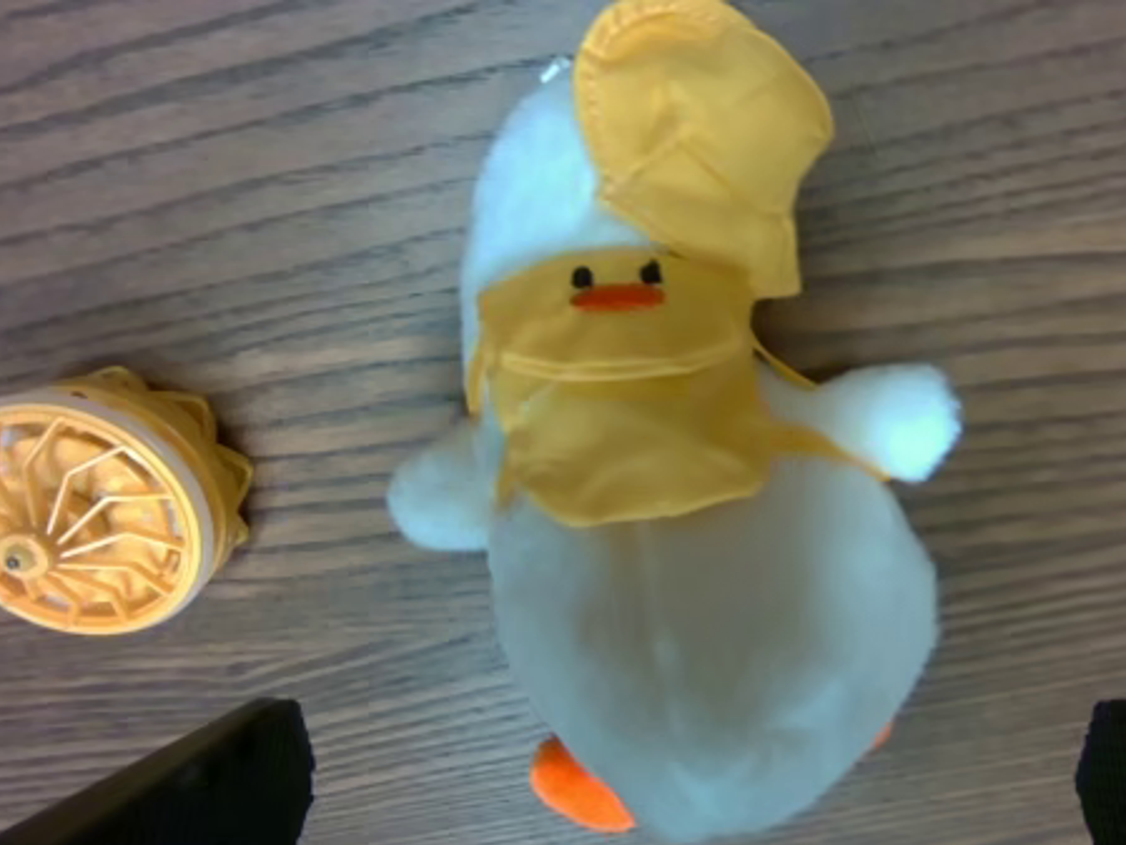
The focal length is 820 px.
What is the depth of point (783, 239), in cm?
13.6
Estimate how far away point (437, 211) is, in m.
0.159
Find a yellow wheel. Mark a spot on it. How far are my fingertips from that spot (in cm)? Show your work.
Where the fingertips would meet: at (681, 747), depth ≈ 9.5 cm
Yellow wheel: at (84, 480), depth ≈ 15.2 cm
Forward = object depth - fingertip depth = 15.2 - 9.5 = 5.7 cm
Right of the fingertips ≈ -11.3 cm
Down from the fingertips ≈ -2.9 cm
Distance = sqrt(forward^2 + right^2 + down^2) = sqrt(5.7^2 + (-11.3)^2 + (-2.9)^2) = 13.0 cm
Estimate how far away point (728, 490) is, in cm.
11.3
